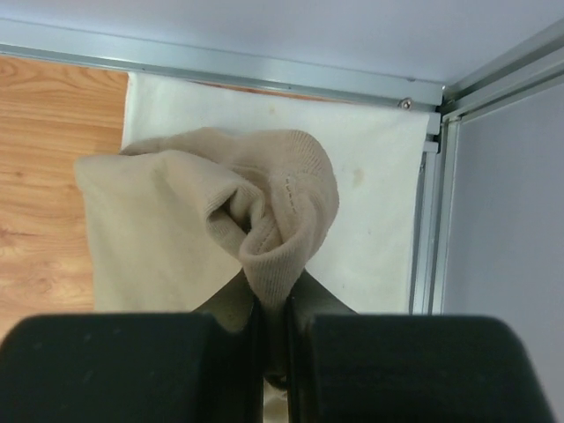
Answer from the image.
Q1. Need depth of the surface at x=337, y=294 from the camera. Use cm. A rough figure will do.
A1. Estimated at 29 cm.

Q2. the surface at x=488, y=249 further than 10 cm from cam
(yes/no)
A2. Yes

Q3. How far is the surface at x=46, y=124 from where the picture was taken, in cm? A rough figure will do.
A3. Depth: 28 cm.

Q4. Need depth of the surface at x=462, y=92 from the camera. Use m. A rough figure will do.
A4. Roughly 0.33 m.

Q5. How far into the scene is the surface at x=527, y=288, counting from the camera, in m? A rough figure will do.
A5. The surface at x=527, y=288 sits about 0.26 m away.

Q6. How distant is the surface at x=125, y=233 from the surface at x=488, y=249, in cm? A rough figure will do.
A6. Somewhere around 30 cm.

